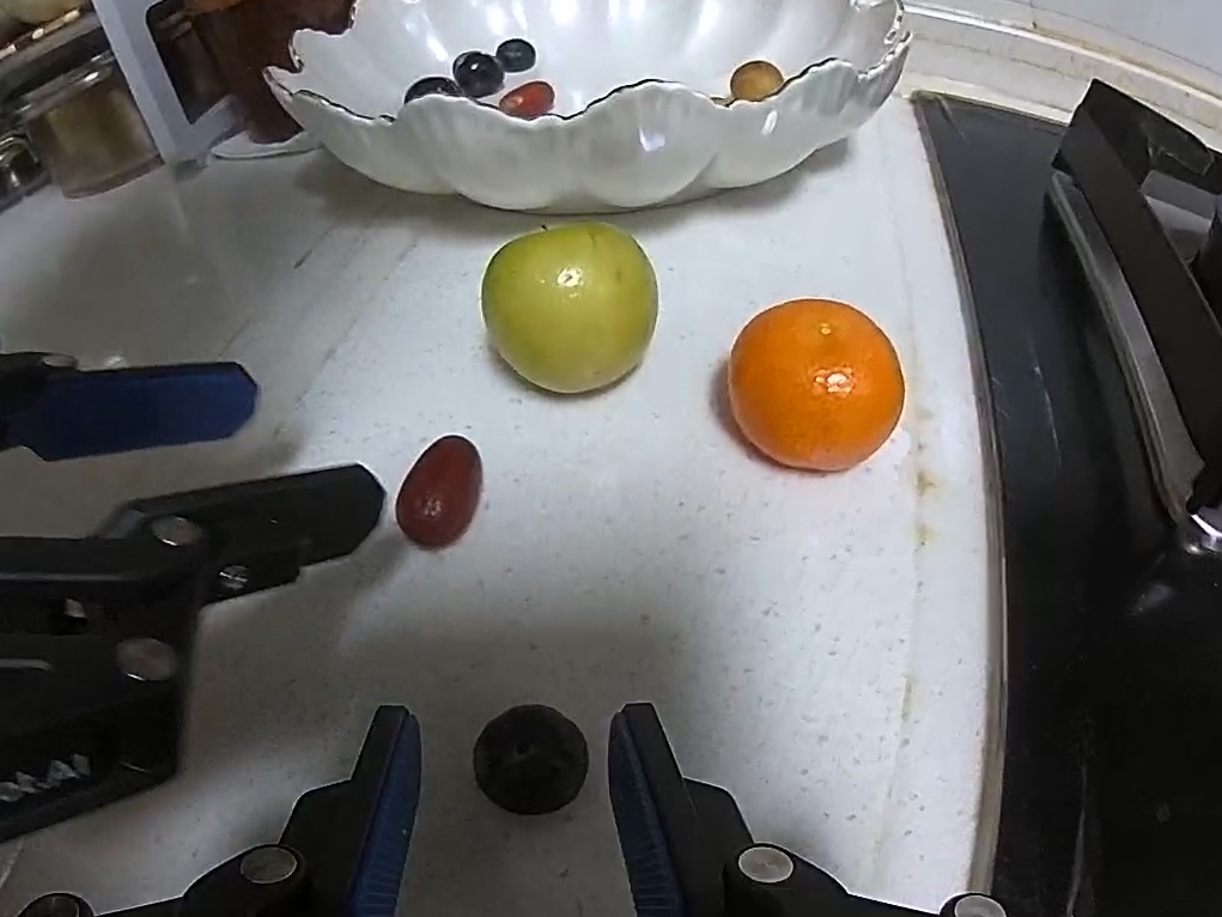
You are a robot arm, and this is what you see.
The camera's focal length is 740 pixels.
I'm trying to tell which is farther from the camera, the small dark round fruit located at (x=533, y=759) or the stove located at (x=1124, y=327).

stove

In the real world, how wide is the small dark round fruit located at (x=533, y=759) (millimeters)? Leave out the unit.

23

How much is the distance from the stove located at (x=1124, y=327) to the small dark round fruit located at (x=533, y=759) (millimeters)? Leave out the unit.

228

